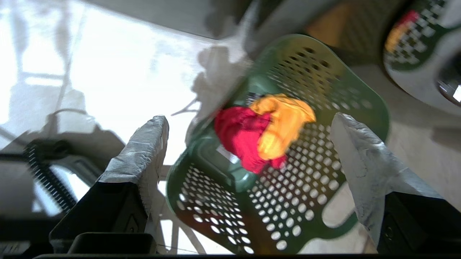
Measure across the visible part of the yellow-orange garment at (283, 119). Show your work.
Actual size ≈ 14.4 cm
Opposite edges: (279, 94), (289, 146)
Size in the image = √((289 − 279)² + (146 − 94)²) = 53 px
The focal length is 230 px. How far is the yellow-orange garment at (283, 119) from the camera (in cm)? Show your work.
Distance from the camera = focal length × actual size / size in the image = 230 × 14.4 / 53 = 62.5 cm
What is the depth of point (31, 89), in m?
0.585
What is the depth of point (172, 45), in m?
0.648
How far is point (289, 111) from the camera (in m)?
0.598
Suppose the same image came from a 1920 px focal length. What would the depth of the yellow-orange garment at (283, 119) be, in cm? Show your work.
Distance from the camera = focal length × actual size / size in the image = 1920 × 14.4 / 53 = 521.7 cm
